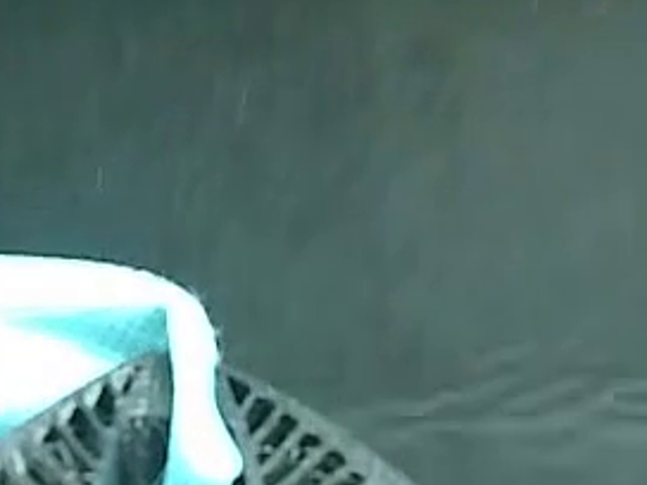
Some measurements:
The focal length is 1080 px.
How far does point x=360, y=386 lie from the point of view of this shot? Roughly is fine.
30 cm
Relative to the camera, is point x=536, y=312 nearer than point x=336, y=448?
no
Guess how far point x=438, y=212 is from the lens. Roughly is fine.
31 cm
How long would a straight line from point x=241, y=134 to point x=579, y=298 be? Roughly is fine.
11 cm
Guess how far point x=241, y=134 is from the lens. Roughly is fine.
31 cm
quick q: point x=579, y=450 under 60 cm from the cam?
yes
